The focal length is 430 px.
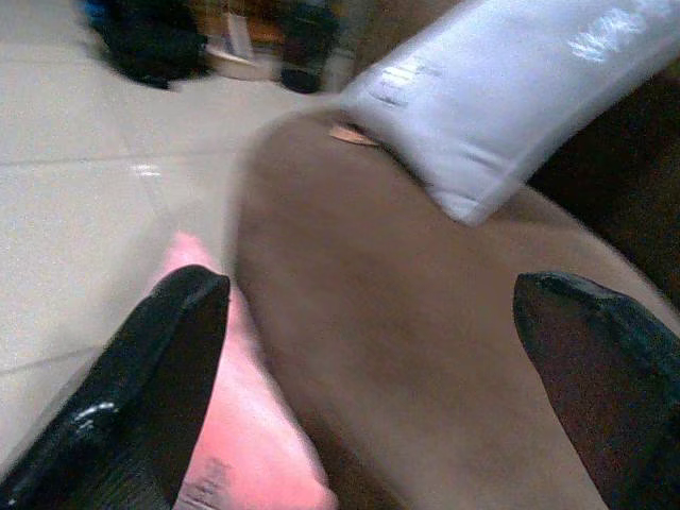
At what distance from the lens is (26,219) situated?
84.8 cm

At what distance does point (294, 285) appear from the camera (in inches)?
15.95

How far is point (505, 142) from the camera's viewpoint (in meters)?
0.490

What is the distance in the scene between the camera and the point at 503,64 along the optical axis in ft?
1.615

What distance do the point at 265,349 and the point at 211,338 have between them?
31.6 cm

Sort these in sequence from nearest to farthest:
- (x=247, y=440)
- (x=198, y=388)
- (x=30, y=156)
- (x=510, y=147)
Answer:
(x=198, y=388), (x=247, y=440), (x=510, y=147), (x=30, y=156)

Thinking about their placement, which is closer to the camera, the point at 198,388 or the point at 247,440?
the point at 198,388

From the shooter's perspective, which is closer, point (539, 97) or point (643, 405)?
point (643, 405)

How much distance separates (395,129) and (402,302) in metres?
0.244

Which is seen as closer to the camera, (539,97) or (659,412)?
(659,412)

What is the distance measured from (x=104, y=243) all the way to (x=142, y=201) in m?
0.150

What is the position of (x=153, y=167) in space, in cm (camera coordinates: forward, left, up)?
(106.8, 46.4, 20.7)

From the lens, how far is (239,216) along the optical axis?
48.6 centimetres

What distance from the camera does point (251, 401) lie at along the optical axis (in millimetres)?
338

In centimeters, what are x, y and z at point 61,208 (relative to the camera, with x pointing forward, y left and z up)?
(88.9, 57.8, 8.7)

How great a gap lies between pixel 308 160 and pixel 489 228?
0.233m

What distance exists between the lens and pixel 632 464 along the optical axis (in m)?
0.067

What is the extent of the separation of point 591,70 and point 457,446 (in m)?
0.431

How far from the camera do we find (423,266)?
0.430 metres

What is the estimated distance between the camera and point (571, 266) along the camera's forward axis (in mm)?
517

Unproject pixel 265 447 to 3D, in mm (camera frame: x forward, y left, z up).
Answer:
(308, 54, -140)

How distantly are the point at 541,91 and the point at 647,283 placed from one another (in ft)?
0.976

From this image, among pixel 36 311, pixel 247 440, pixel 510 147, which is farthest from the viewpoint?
pixel 36 311
